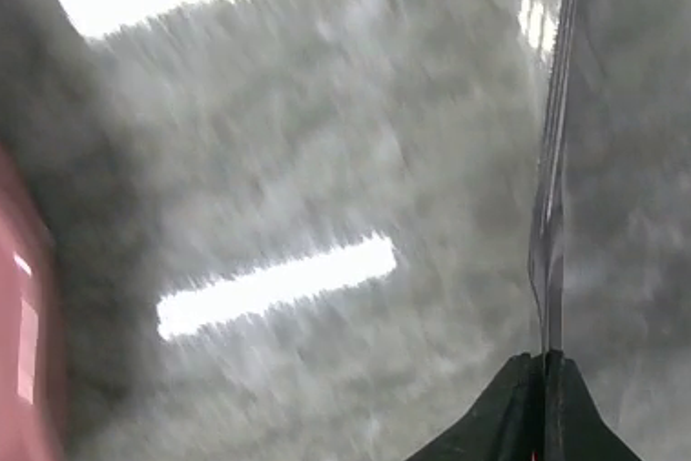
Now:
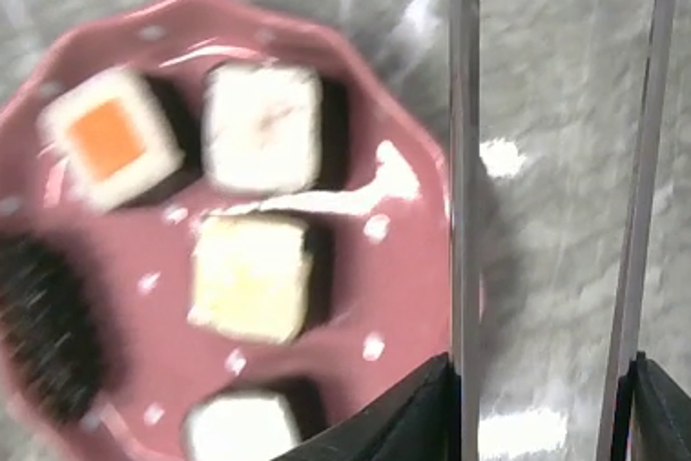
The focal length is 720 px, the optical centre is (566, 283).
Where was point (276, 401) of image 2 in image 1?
out of view
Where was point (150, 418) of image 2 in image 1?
out of view
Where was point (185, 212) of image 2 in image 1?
out of view
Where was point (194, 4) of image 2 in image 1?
out of view
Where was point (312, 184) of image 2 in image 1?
out of view
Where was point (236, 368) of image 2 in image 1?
out of view
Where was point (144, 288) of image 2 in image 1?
out of view
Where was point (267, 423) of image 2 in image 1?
out of view
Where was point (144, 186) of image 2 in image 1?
out of view
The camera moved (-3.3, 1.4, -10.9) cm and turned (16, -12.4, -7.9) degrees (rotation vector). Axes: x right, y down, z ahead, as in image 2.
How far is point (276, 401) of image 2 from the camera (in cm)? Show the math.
In image 1: out of view, so can't triangulate
Estimated depth ≈ 24.1 cm
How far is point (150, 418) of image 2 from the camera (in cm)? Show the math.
In image 1: out of view, so can't triangulate
Estimated depth ≈ 27.9 cm
